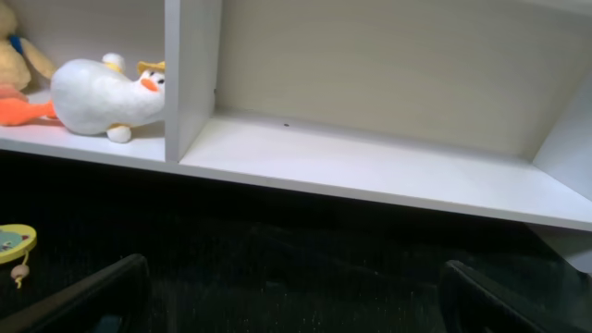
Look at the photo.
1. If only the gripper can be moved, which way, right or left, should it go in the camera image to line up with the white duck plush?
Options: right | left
left
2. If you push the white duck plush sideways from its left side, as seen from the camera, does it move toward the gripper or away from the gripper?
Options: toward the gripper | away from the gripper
toward the gripper
